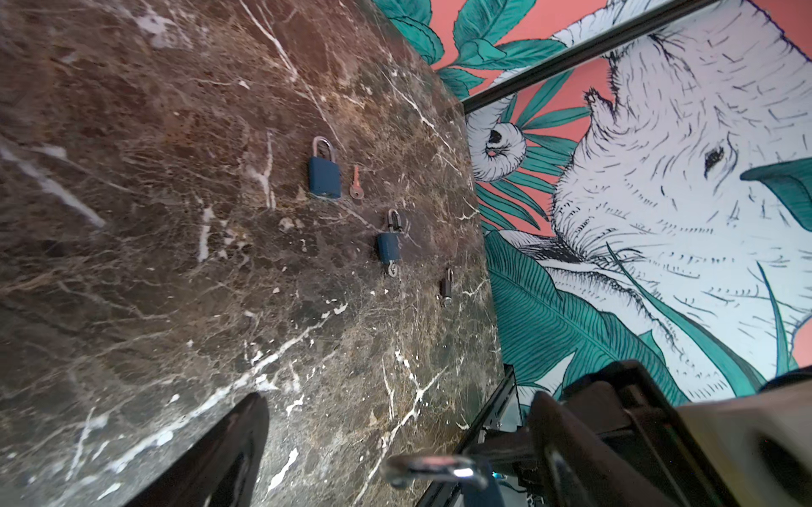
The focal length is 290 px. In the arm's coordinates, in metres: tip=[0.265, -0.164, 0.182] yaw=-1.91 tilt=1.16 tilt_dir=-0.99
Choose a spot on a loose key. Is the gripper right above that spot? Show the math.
Loose key: at (357, 186)
Going straight down, the gripper lands at: (180, 385)
Offset right in the picture ≈ 0.143 m
Offset up in the picture ≈ 0.204 m
Picture right, in the arm's axes = (cos(yaw), sin(yaw)) = (cos(-1.91), sin(-1.91)) = (-0.333, -0.943)
Picture up, in the arm's axes = (-sin(yaw), cos(yaw)) = (0.943, -0.333)
Move = offset right · picture right + offset up · picture up = 0.143 · (-0.333, -0.943) + 0.204 · (0.943, -0.333) = (0.145, -0.203) m
Target = tip + move = (0.265, -0.164) + (0.145, -0.203) = (0.410, -0.367) m
Distance to move = √(0.145² + (-0.203)²) = 0.249 m
Lined up (within 0.02 m)? 0.249 ≥ 0.02, so no
